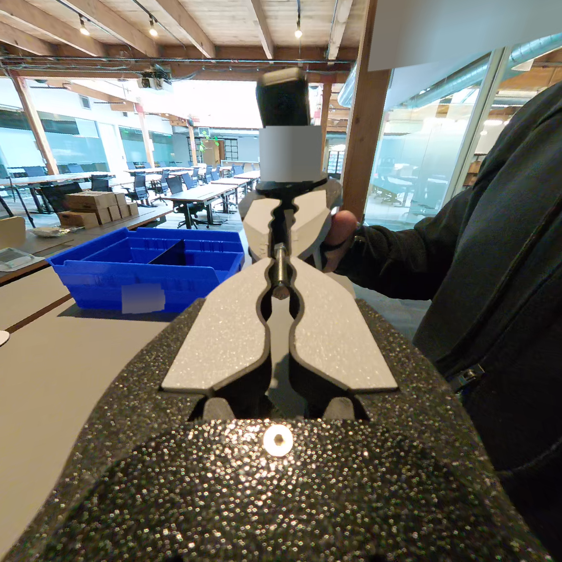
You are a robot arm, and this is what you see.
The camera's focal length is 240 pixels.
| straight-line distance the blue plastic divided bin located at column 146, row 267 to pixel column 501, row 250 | 463mm |
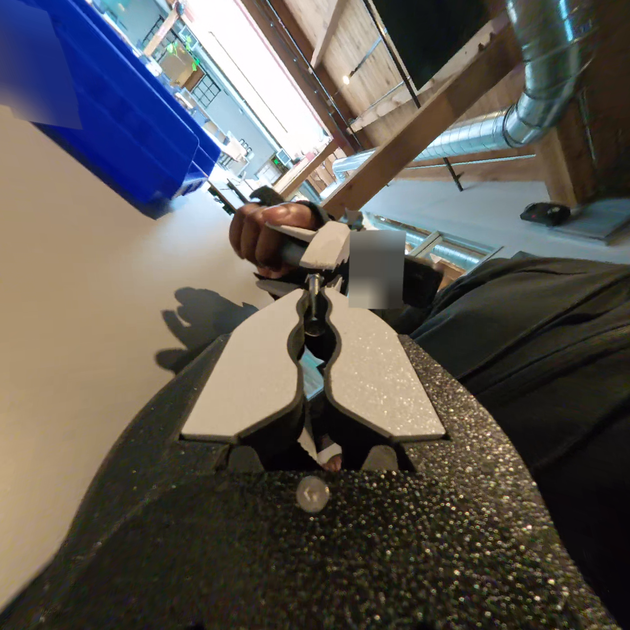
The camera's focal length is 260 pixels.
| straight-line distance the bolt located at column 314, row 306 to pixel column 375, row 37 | 4889mm |
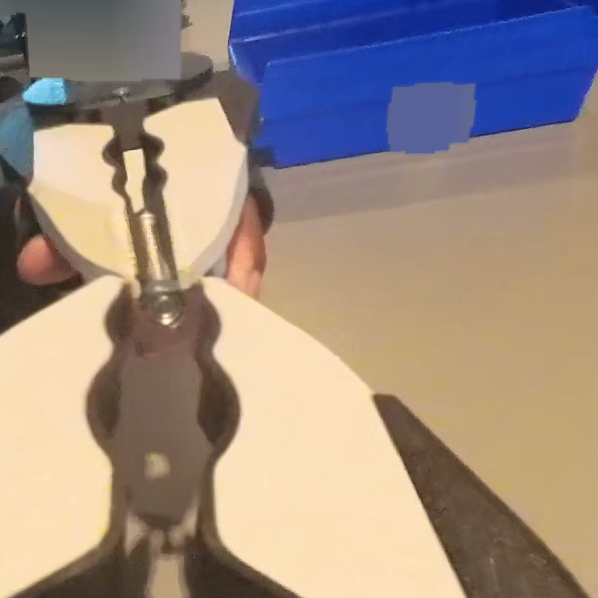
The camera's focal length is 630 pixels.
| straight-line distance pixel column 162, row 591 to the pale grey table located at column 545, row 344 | 269mm |
